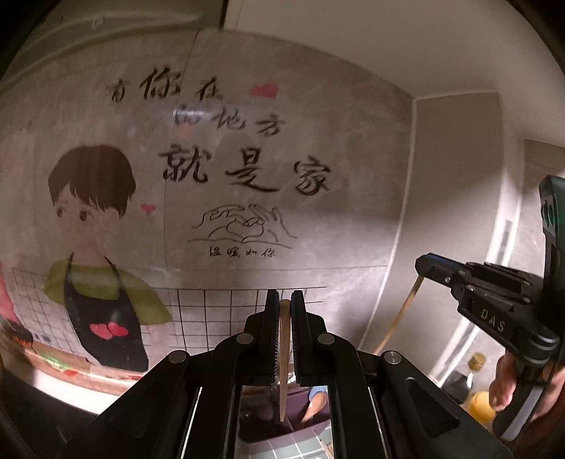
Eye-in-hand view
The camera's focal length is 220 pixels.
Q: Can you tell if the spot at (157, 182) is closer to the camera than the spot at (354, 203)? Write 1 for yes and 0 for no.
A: 1
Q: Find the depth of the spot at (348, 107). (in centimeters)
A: 28.0
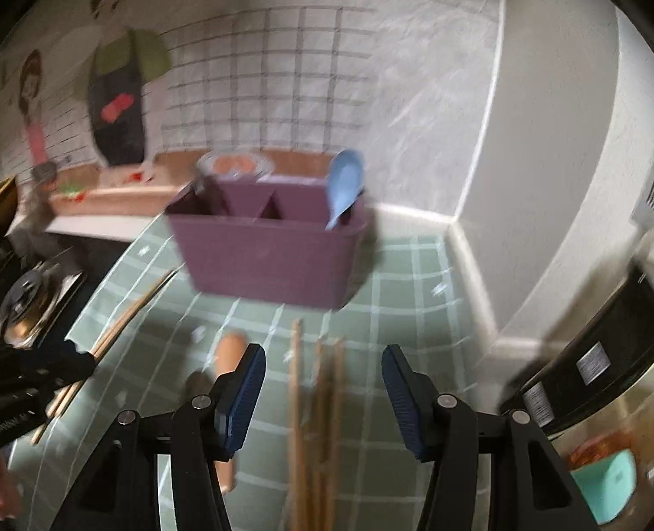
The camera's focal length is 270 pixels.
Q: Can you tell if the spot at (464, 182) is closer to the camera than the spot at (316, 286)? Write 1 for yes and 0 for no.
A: 0
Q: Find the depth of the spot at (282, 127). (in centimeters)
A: 29.8
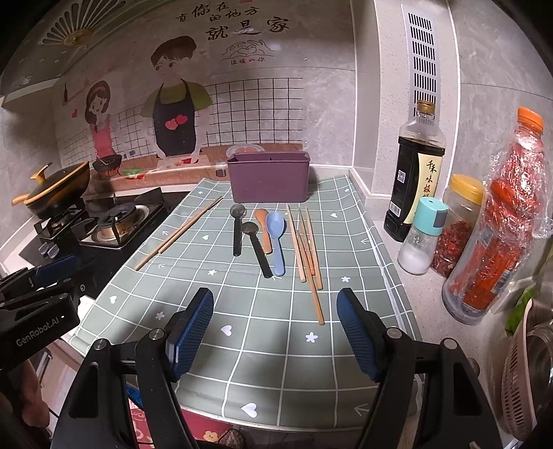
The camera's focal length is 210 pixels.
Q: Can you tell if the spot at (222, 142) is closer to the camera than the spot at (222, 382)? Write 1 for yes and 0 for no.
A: 0
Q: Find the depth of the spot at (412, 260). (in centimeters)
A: 28.2
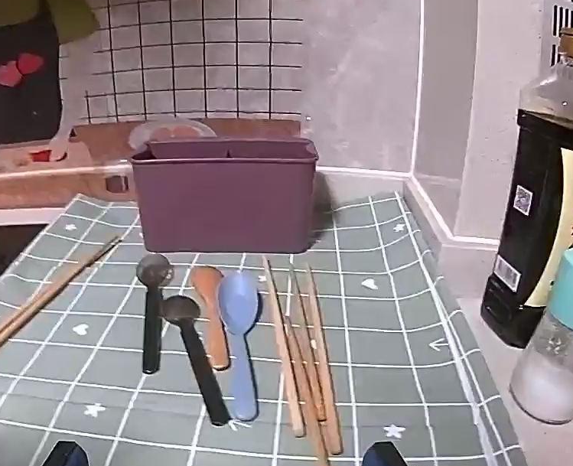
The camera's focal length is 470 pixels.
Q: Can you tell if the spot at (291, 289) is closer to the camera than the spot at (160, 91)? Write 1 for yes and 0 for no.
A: 1
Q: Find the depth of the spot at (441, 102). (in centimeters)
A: 48.5
